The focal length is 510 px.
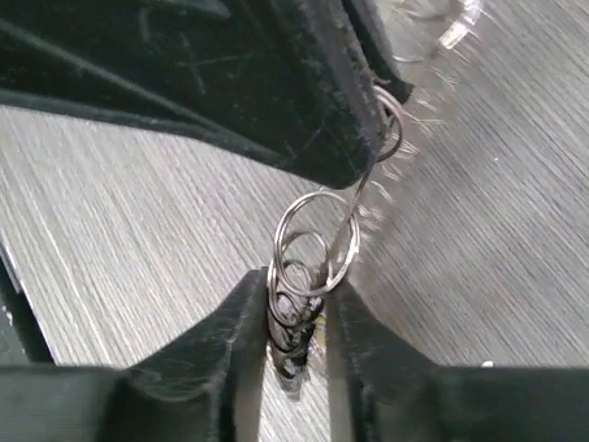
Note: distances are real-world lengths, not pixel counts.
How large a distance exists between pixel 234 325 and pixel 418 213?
0.530 feet

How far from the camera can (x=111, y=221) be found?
0.287 meters

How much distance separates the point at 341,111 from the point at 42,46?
0.142 feet

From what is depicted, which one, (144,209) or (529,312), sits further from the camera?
(144,209)

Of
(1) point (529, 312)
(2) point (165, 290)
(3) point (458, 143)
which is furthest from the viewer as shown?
(2) point (165, 290)

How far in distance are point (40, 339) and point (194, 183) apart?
12.3cm

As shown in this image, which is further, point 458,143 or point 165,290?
point 165,290

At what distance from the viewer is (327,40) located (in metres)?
0.065

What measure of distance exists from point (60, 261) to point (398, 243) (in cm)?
18.9

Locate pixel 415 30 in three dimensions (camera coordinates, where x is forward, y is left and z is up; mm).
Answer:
(264, -63, 99)

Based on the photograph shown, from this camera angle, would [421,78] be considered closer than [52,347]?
Yes

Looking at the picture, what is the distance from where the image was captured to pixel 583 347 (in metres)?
0.214

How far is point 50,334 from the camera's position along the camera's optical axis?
282 mm

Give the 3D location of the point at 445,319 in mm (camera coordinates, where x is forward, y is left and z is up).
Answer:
(231, -69, -45)

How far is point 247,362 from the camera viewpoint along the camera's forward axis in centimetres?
8.3

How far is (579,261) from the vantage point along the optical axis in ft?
0.726

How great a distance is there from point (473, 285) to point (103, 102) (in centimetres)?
19.6

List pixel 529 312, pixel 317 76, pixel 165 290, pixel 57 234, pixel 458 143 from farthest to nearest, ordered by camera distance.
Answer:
1. pixel 57 234
2. pixel 165 290
3. pixel 458 143
4. pixel 529 312
5. pixel 317 76

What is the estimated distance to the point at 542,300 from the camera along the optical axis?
0.728 ft

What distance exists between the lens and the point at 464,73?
0.253 meters

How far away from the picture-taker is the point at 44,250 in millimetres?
295

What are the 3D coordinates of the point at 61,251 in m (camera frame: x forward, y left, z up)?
(0.291, 0.133, -0.017)

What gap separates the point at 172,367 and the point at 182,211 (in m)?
0.203
